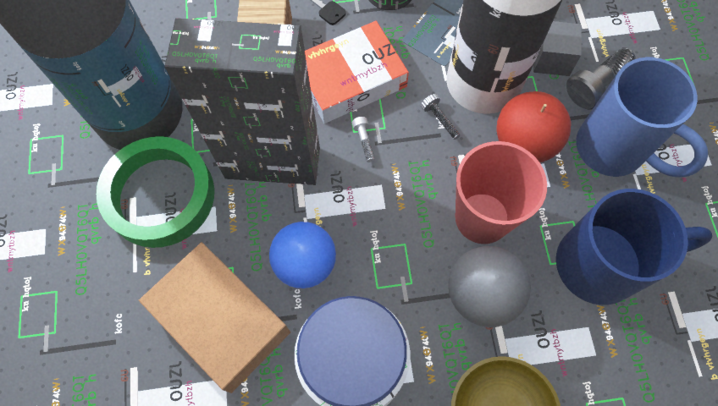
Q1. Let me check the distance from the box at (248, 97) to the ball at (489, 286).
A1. About 23.1 cm

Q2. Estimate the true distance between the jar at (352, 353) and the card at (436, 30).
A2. About 36.5 cm

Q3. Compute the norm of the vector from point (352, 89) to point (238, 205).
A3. About 15.4 cm

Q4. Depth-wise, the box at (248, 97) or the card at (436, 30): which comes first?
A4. The box

